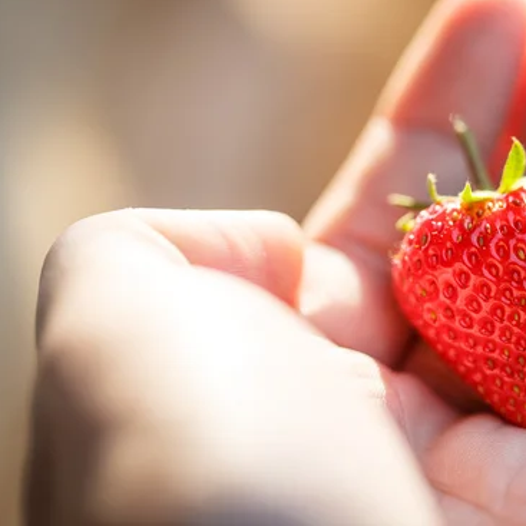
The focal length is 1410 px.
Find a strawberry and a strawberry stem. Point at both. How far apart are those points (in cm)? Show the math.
Strawberry: pixel (510, 283), depth ≈ 17.2 cm
Strawberry stem: pixel (472, 154), depth ≈ 18.4 cm
Difference in the image plane ≈ 1.7 cm
Depth difference = 18.4 - 17.2 = 1.2 cm
Distance = sqrt(difference in the image plane^2 + depth difference^2) = sqrt(1.7^2 + 1.2^2) = 2.1 cm
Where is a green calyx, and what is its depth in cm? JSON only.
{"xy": [482, 177], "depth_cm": 18.5}
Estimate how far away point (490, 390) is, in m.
0.180
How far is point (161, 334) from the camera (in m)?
0.147
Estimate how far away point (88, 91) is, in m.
0.263
